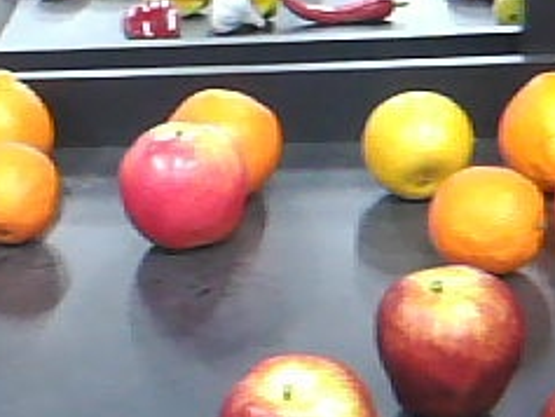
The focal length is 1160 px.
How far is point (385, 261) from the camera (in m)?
0.815
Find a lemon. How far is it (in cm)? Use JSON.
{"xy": [420, 132], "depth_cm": 87.5}
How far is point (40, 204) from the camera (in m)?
0.872
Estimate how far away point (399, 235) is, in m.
0.857
